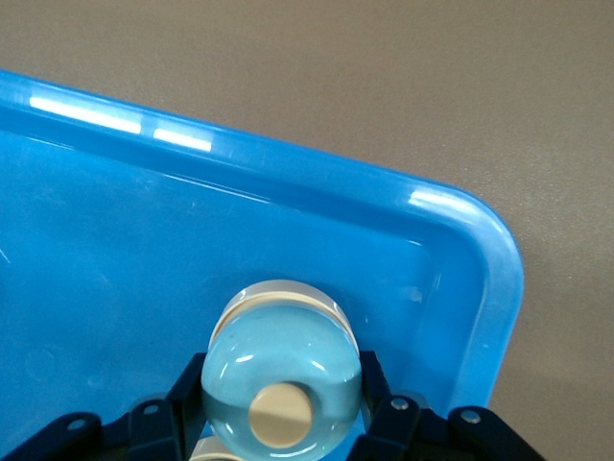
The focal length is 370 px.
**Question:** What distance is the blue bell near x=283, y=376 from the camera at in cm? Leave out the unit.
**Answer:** 11.4

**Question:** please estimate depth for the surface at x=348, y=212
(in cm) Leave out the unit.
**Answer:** 15.2

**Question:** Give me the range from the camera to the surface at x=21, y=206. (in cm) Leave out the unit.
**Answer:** 17.7

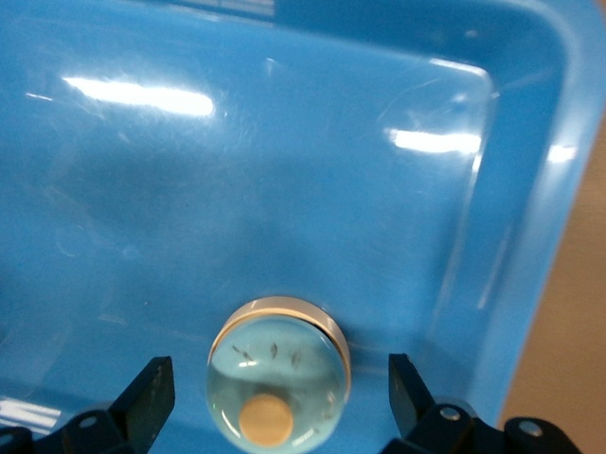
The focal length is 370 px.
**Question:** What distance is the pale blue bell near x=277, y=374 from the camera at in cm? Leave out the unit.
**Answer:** 13.9

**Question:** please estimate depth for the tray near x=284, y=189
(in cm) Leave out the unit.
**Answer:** 15.9

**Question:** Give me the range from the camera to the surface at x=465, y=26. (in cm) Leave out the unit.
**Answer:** 12.5

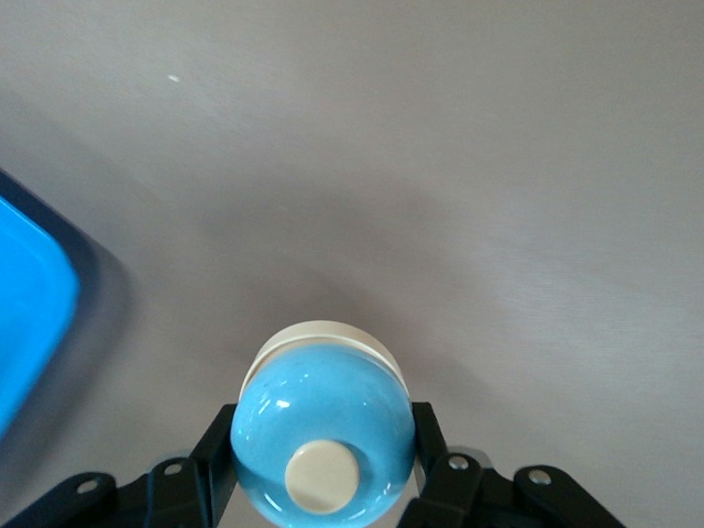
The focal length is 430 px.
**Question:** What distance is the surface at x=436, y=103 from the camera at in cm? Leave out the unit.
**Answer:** 21.5

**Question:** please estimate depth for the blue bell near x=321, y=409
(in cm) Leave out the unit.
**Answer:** 11.5

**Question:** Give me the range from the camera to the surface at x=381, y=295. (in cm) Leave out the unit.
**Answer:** 22.4

